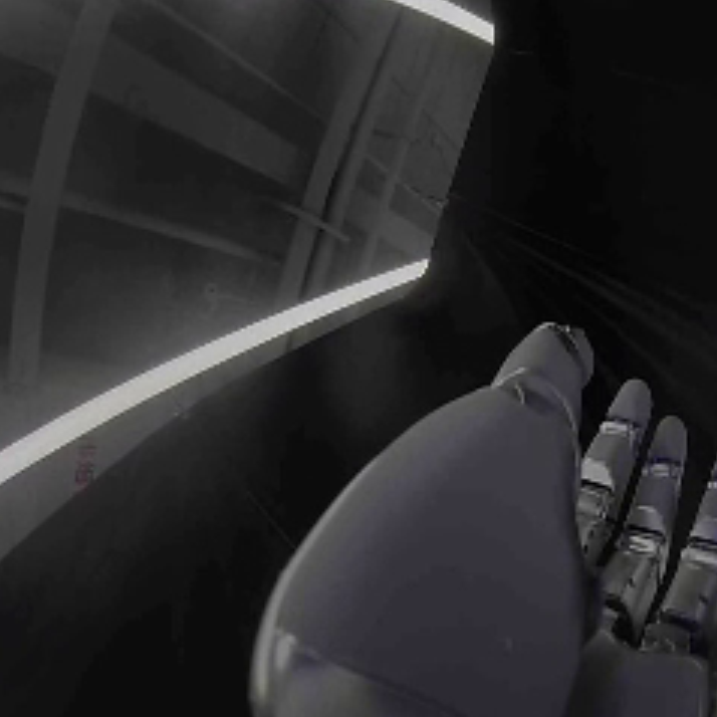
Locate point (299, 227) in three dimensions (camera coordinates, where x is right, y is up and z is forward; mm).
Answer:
(-338, 568, 2282)

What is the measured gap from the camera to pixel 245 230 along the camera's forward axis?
84.71 inches

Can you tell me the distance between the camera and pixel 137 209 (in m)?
1.84

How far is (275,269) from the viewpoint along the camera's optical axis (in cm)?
229.0

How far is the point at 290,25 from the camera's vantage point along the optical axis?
1.92 meters

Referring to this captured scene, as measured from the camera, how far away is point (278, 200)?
86.21 inches

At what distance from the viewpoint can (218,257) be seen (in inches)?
83.68

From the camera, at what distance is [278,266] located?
2.29 m

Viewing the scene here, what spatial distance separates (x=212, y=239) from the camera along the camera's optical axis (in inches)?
81.91

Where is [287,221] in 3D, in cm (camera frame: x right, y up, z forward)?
(-40.1, 58.7, 225.1)

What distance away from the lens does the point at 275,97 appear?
201.0 cm

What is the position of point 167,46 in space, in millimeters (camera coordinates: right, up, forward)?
(-946, 1102, 1667)
